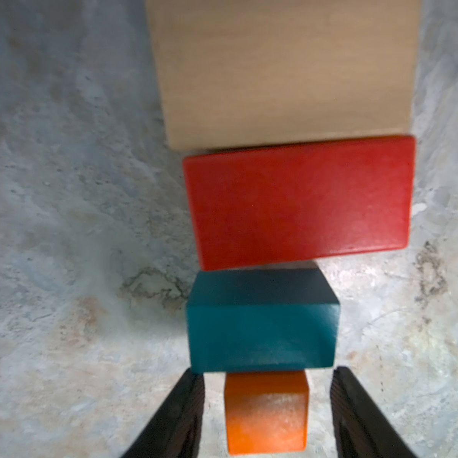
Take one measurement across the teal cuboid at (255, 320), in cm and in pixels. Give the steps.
Actual span: about 4.8 cm
Endpoints: (187, 322), (338, 319)
Span in pixels = sqrt((338 - 187)^2 + (322 - 319)^2) = 151 px
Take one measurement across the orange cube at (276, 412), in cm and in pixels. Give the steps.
Actual span: about 2.8 cm
Endpoints: (225, 414), (307, 411)
Span in pixels = sqrt((307 - 225)^2 + (414 - 411)^2) = 82 px
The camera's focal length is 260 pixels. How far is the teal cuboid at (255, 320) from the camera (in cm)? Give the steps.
Depth = focal length * actual span / span in pixels = 260 * 4.8 / 151 = 8.3 cm
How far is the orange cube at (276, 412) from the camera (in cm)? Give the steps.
Depth = focal length * actual span / span in pixels = 260 * 2.8 / 82 = 8.9 cm
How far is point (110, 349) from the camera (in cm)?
11.2
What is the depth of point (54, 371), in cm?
11.4
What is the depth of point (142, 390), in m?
0.12
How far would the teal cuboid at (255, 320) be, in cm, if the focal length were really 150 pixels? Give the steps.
Depth = focal length * actual span / span in pixels = 150 * 4.8 / 151 = 4.8 cm
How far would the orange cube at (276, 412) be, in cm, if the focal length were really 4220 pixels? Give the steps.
Depth = focal length * actual span / span in pixels = 4220 * 2.8 / 82 = 144.1 cm
